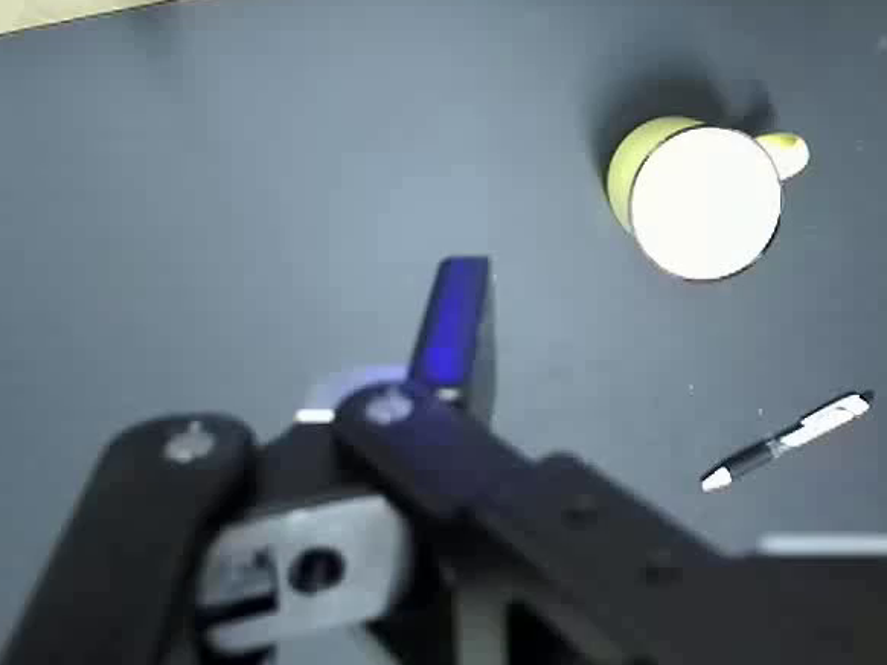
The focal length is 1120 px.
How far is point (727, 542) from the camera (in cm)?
80.2
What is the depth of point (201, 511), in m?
0.10
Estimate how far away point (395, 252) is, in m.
0.72
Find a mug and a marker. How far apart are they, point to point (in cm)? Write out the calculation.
Mug: at (697, 174), depth ≈ 65.8 cm
Marker: at (852, 403), depth ≈ 79.9 cm
Difference in the image plane ≈ 20.6 cm
Depth difference = 79.9 - 65.8 = 14.1 cm
Straight-line distance = √(difference in the image plane² + depth difference²) = √(20.6² + 14.1²) = 25.0 cm
